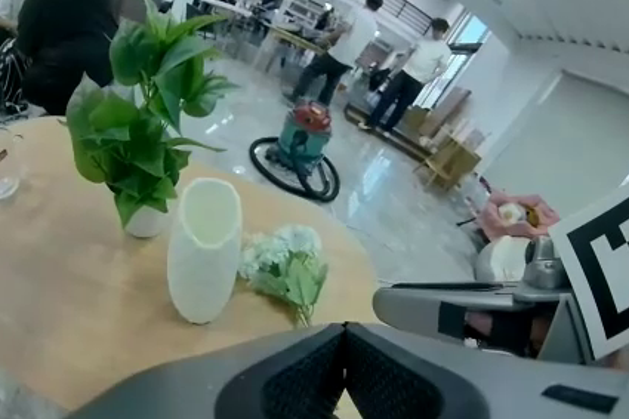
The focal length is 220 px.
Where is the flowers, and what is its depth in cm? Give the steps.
Pixel: (284, 265)
Edges: (252, 239), (323, 285)
Apparent span = √((323 - 252)² + (285 - 239)²) = 85 px
Real span ≈ 12.8 cm
Distance = focal length × real span / apparent span = 220 × 12.8 / 85 = 33.1 cm
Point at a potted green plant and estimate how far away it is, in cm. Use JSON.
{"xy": [147, 128], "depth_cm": 18.3}
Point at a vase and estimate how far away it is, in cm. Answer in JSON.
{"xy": [206, 249], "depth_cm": 16.1}
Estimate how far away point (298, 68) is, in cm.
316.4
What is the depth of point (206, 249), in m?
0.161
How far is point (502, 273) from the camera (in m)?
1.650
